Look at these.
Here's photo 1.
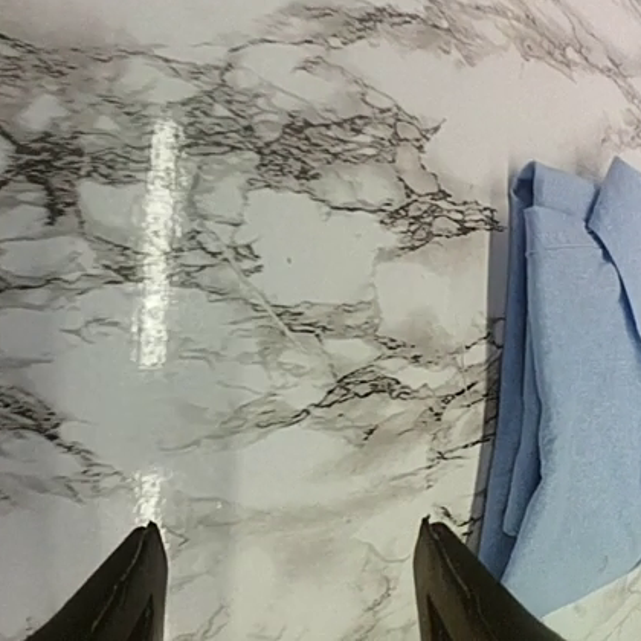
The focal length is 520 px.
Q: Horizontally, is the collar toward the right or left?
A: right
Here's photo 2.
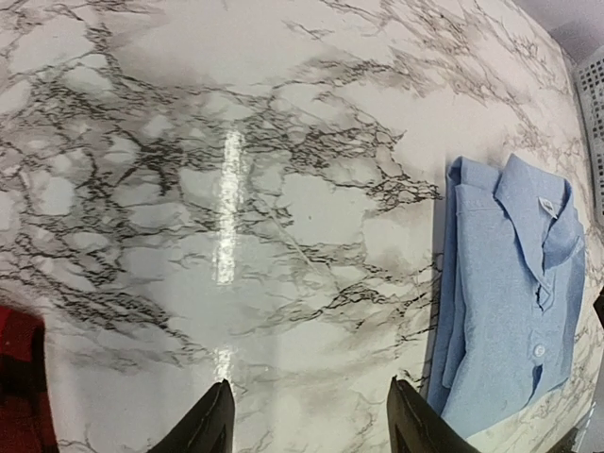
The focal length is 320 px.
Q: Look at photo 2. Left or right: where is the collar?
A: right
